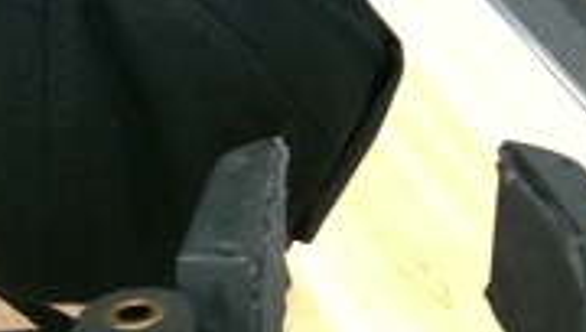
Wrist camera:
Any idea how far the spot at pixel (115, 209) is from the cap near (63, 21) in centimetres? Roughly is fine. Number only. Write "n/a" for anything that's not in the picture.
5
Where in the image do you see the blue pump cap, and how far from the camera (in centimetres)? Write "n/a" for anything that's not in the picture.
n/a
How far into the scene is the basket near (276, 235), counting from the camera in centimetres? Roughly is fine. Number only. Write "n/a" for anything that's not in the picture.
n/a
